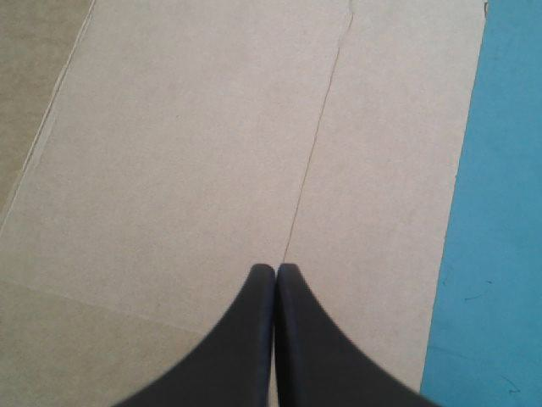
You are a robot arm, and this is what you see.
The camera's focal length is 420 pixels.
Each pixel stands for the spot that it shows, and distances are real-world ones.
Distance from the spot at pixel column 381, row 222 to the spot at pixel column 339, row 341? 0.21 m
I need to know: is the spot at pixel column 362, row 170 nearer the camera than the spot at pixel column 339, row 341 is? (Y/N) N
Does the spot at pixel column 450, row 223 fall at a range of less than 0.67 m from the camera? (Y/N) Y
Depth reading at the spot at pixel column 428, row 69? 0.31 m
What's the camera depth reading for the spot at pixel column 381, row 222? 0.28 m
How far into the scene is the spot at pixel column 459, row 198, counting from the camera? 0.28 m
